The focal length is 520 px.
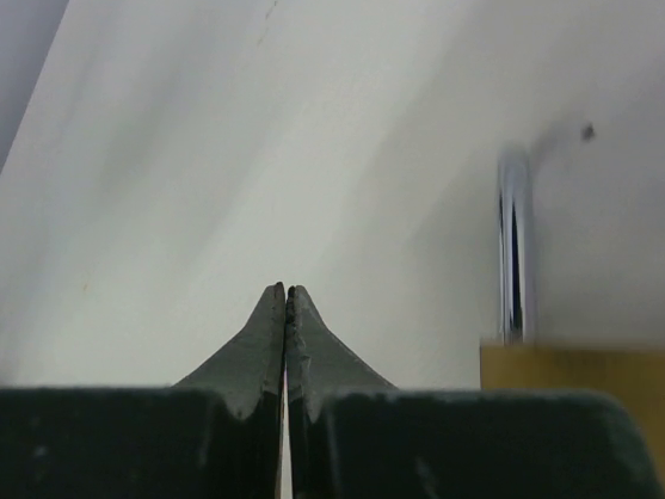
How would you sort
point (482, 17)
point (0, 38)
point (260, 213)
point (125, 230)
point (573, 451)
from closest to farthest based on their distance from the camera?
point (573, 451)
point (482, 17)
point (260, 213)
point (125, 230)
point (0, 38)

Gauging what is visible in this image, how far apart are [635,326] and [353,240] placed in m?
0.115

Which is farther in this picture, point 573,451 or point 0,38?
point 0,38

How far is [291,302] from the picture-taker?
0.422ft

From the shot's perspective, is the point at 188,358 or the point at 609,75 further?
the point at 188,358

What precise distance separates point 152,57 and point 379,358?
0.978ft

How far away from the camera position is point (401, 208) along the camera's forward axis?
0.745 feet

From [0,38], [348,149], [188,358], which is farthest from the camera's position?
[0,38]

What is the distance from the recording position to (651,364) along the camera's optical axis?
0.494 feet

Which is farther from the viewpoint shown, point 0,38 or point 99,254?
point 0,38

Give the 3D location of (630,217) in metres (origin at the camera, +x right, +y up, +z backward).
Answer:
(0.095, 0.010, -0.173)

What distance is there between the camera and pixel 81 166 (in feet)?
1.436

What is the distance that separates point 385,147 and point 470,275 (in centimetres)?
7.2

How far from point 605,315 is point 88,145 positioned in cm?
41.4

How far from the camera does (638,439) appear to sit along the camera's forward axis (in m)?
0.035

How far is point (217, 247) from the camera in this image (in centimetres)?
30.2

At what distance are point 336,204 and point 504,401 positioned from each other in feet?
0.715

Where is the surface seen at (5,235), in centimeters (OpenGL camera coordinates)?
(-36.4, 1.5, -54.4)

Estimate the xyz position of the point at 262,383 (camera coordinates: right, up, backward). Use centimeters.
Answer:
(-1.1, -2.0, -7.9)

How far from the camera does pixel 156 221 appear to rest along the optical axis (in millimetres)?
349

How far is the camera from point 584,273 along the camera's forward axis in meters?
0.179

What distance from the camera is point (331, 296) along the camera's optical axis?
0.245m

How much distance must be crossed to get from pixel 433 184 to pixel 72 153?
0.374 m
